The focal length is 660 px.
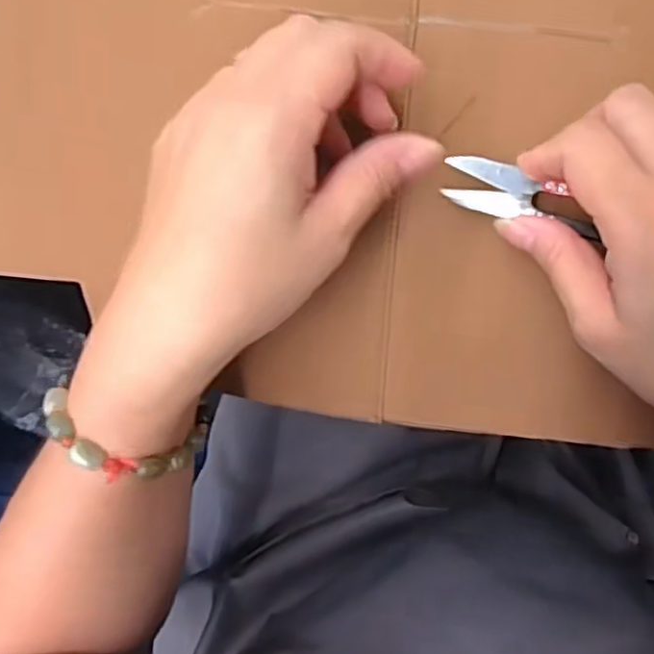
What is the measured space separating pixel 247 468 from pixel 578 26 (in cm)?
31.4

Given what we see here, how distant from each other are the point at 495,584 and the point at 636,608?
6.6cm

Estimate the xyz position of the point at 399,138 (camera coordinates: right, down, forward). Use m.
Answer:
(0.029, -0.072, 0.256)

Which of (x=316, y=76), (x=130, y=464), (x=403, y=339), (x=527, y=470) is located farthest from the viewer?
(x=527, y=470)

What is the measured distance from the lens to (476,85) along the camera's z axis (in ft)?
0.914

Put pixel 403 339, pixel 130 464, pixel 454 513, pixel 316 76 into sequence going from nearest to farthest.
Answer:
pixel 316 76 → pixel 130 464 → pixel 403 339 → pixel 454 513

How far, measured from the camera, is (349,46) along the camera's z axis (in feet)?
0.775

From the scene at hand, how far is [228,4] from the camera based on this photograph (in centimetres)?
29.0

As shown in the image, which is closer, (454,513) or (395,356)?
(395,356)

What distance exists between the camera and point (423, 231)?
0.935 feet

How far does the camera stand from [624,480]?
446 millimetres

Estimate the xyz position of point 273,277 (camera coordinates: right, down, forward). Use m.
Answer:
(-0.017, -0.017, 0.237)

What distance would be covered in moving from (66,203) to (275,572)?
245mm

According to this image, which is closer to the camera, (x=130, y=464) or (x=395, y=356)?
(x=130, y=464)

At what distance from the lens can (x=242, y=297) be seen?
0.237 meters

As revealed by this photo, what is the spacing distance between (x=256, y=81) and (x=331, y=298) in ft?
0.322

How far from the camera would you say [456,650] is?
0.901 ft

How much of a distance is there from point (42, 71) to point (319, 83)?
5.35 inches

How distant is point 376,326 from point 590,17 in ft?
0.516

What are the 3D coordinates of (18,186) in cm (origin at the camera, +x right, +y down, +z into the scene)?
(-12.8, -5.9, 30.6)

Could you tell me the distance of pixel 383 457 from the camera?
0.388 m

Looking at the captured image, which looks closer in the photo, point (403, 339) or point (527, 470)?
point (403, 339)

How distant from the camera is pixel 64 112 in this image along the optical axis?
0.301 metres
